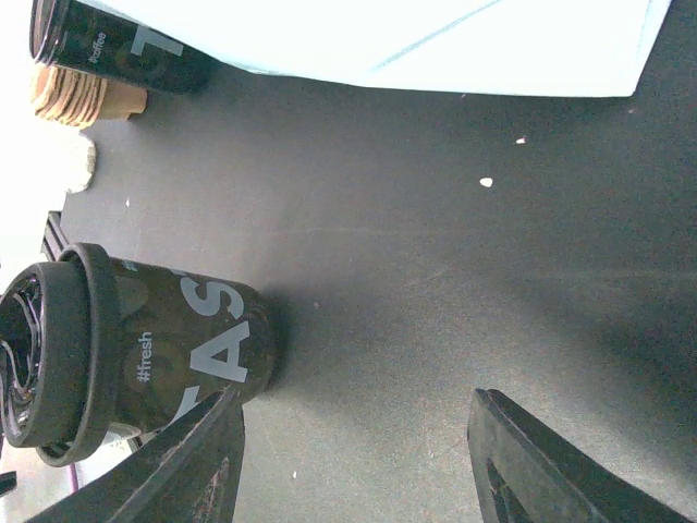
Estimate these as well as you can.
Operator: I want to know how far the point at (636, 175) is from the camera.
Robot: Somewhere near 120 mm.
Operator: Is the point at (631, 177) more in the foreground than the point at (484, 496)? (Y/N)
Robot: N
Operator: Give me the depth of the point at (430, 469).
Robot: Depth: 157 mm.
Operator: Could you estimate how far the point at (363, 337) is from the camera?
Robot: About 186 mm from the camera.
